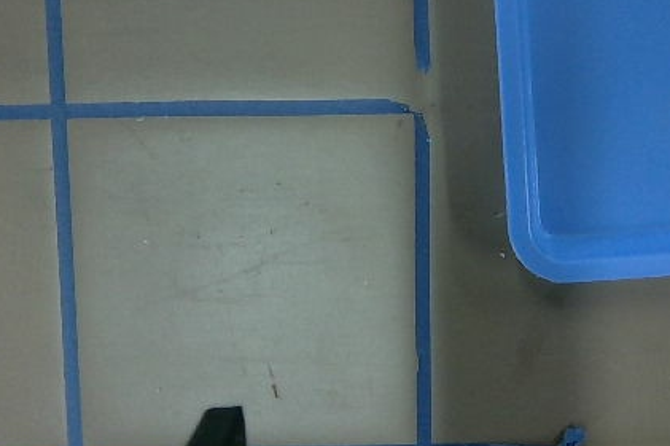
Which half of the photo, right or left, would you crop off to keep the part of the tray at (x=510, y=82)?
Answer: left
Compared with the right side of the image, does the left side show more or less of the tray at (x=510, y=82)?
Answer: less
